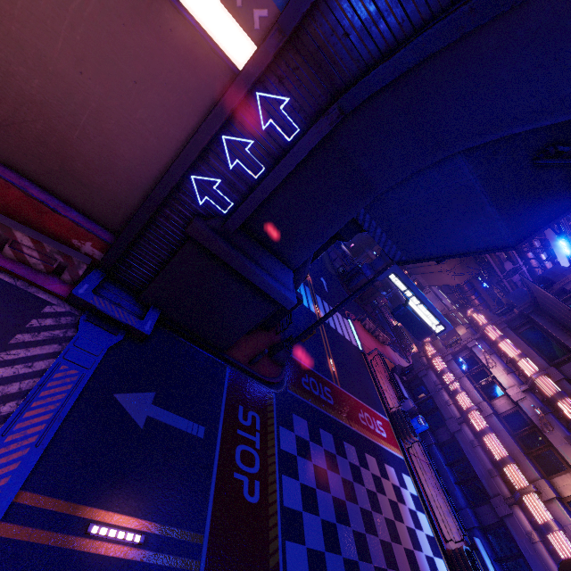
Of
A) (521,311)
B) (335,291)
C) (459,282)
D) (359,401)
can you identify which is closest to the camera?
(359,401)

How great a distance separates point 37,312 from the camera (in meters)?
7.64

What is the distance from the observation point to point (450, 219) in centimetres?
1042

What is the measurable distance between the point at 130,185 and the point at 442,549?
21.5 metres

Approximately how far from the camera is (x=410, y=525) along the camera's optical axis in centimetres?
1391

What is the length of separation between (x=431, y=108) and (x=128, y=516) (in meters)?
11.6

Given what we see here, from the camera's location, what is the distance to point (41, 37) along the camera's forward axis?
266 inches

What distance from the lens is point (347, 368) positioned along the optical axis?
20.8 meters

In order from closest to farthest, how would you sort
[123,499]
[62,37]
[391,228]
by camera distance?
[123,499] → [62,37] → [391,228]

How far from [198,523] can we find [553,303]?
22.9 m

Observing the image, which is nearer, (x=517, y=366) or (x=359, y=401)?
(x=359, y=401)

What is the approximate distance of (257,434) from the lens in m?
10.5

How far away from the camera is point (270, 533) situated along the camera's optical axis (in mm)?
8406

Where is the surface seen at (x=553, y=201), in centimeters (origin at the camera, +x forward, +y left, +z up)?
(929, -872, 274)

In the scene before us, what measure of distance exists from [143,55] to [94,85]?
1.52 m

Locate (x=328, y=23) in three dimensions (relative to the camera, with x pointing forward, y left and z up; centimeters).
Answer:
(619, -94, 568)

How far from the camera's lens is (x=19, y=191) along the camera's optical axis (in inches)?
319

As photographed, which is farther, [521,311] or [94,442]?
[521,311]

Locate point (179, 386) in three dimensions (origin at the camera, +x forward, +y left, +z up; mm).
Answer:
(9383, 3475, -3328)

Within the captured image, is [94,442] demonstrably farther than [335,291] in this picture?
No

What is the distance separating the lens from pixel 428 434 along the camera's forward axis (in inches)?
856

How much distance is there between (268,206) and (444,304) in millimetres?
50479

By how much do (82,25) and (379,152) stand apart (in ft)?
26.1
